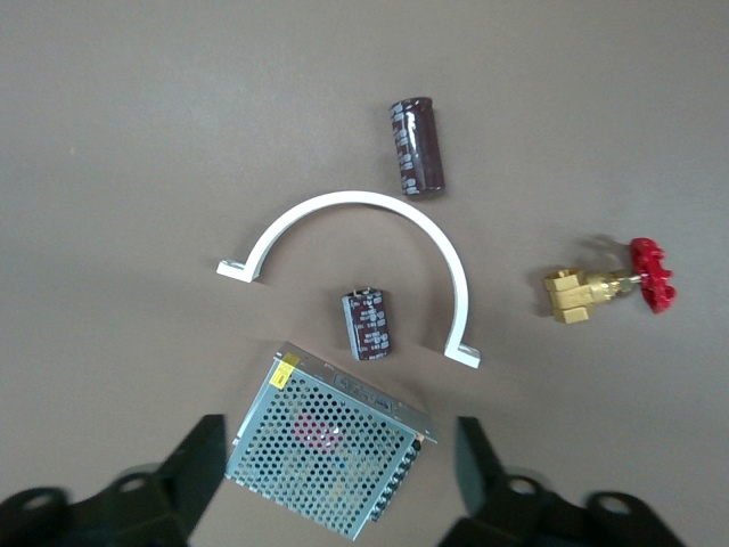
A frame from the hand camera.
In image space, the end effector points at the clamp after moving up.
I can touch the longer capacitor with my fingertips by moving 43 millimeters right, 138 millimeters up and 140 millimeters forward.
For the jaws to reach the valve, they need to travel 177 millimeters right, 44 millimeters up and 140 millimeters forward.
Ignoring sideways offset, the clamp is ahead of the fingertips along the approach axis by 149 millimeters.
